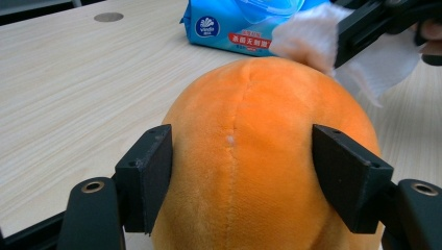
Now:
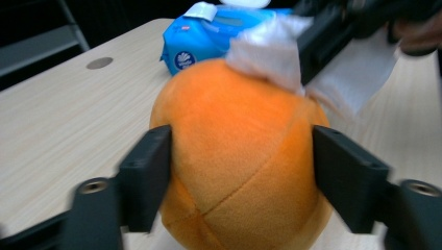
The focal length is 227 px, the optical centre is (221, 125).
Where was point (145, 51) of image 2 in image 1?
[159, 14]
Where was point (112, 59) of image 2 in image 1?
[122, 16]
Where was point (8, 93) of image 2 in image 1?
[4, 28]
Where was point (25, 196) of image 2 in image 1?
[27, 132]
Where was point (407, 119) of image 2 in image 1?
[420, 117]
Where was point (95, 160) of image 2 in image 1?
[106, 109]
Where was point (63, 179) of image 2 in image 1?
[70, 122]
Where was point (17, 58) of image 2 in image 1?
out of view
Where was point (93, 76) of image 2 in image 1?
[102, 28]
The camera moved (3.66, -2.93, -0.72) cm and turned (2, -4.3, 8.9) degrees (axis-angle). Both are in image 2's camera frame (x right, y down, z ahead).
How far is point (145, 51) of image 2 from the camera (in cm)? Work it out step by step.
Same point in image 1: (159, 14)
Lens distortion: small
Corrected for the turn = (159, 14) rotated by (-2, 4.3, -8.9) degrees = (163, 35)
Shift in x = 163 - 145 = 18 px
Pixels from centre = 163 - 221 = -58 px
Depth = (focal length · move right - pixels from centre · move ahead) / shift = (227 · 3.66 - (-58) · (-0.72)) / 18 = (830.82 - 41.76) / 18 = 789.06 / 18 = 43.8 cm
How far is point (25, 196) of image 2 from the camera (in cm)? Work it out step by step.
Same point in image 1: (27, 132)
Lens distortion: small
Corrected for the turn = (27, 132) rotated by (-2, 4.3, -8.9) degrees = (58, 166)
Shift in x = 58 - 25 = 33 px
Pixels from centre = 58 - 221 = -163 px
Depth = (focal length · move right - pixels from centre · move ahead) / shift = (227 · 3.66 - (-163) · (-0.72)) / 33 = (830.82 - 117.36) / 33 = 713.46 / 33 = 21.6 cm
